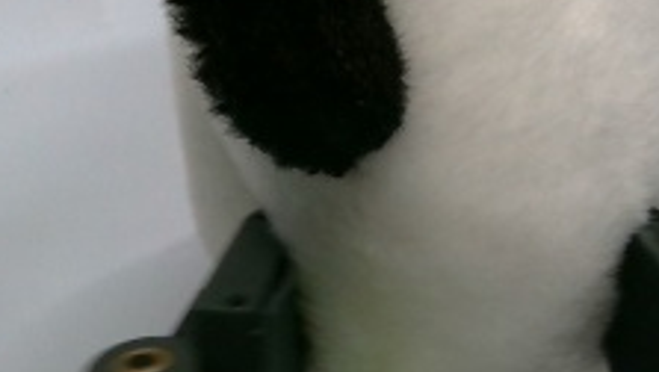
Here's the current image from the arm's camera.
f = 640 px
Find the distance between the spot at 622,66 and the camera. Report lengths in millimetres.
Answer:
91 millimetres
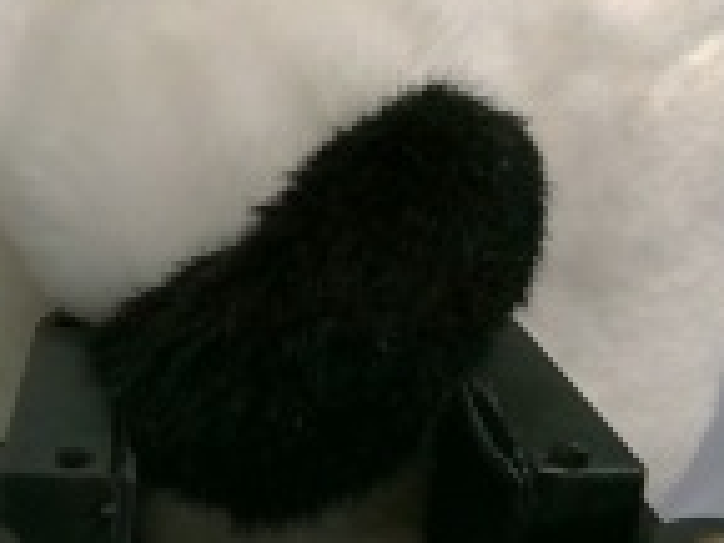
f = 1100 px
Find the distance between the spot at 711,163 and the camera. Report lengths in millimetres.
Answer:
125 millimetres
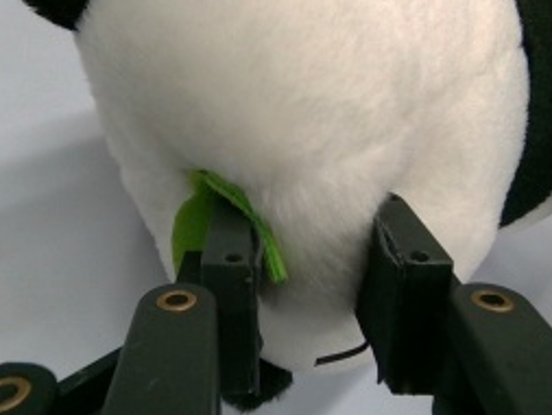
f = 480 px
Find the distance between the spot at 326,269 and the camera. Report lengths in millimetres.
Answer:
92 millimetres
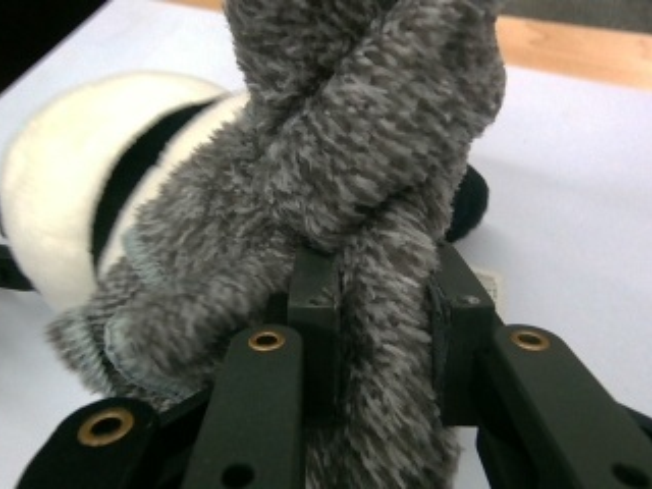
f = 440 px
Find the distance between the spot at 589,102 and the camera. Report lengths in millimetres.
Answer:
266 millimetres
